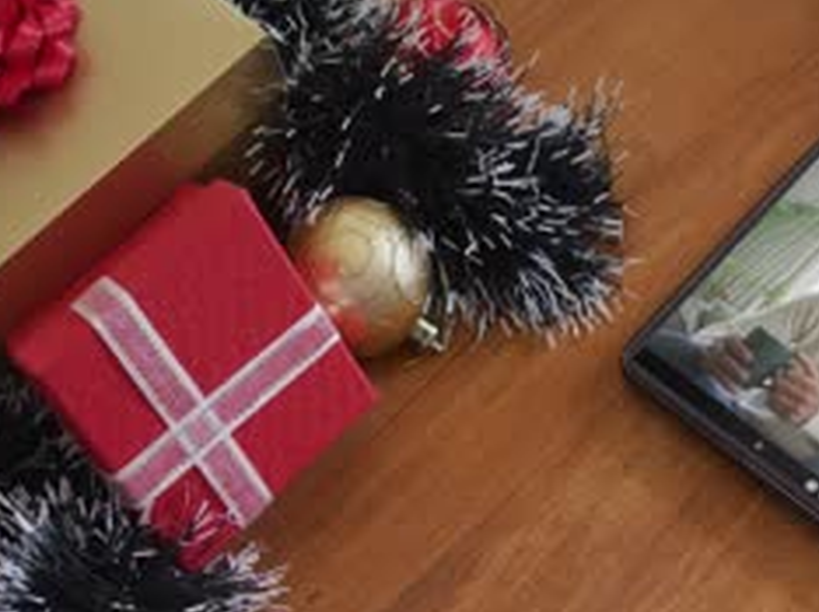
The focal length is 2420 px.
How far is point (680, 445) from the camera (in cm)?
96.4
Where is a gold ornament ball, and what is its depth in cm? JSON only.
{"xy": [365, 271], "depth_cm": 94.4}
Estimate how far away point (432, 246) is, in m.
0.97
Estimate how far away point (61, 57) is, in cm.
89.9
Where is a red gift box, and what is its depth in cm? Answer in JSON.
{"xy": [197, 368], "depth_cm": 91.2}
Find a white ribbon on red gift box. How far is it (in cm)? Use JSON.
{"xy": [194, 403], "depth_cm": 91.2}
